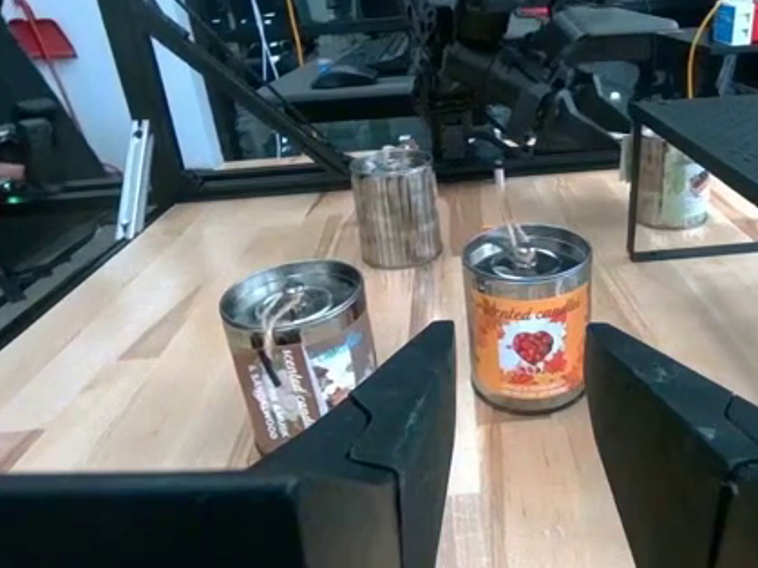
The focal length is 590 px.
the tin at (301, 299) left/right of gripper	Left
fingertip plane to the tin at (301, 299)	19.3 cm
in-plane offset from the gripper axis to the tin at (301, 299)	Left 10.1 cm; down 8.4 cm
